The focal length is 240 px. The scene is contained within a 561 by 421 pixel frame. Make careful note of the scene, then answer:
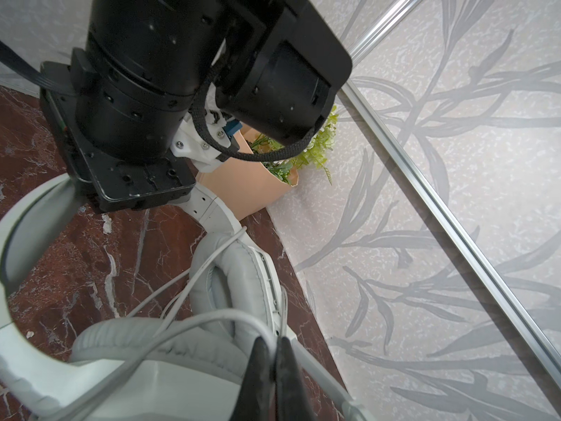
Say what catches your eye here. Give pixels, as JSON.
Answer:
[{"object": "thin pale cable", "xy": [225, 312]}]

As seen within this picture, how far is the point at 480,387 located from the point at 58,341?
0.72 m

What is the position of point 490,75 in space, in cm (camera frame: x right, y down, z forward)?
(44.8, -27.1, 53.6)

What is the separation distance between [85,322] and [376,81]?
0.77 metres

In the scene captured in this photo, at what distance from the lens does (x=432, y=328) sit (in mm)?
549

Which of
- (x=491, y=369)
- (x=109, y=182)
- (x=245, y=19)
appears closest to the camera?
(x=245, y=19)

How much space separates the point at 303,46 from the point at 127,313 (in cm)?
35.5

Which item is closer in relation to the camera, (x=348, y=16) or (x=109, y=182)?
(x=109, y=182)

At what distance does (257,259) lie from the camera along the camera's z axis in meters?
0.20

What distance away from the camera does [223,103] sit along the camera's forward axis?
14.0 centimetres

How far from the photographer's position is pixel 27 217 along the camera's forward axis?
135 mm

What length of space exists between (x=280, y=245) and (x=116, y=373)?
0.60 meters

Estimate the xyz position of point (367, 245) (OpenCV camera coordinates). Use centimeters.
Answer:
(22.7, 8.7, 63.7)

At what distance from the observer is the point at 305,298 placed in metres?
0.66

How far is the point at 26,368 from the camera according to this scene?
10.5cm

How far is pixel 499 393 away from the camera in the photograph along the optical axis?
1.584ft

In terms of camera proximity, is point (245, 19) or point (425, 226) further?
point (425, 226)

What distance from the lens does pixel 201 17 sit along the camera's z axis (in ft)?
0.34
